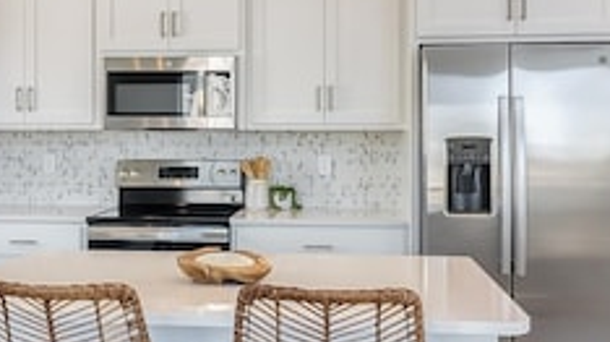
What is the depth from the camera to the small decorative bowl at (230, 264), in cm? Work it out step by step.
Edges: (178, 266), (271, 266)
Real size across the view ≈ 27.2 cm
Size in the image = 271 − 178 = 93 px
Focal length ≈ 790 px
Distance from the camera = focal length × real size ÷ size in the image = 790 × 27.2 ÷ 93 = 231.1 cm
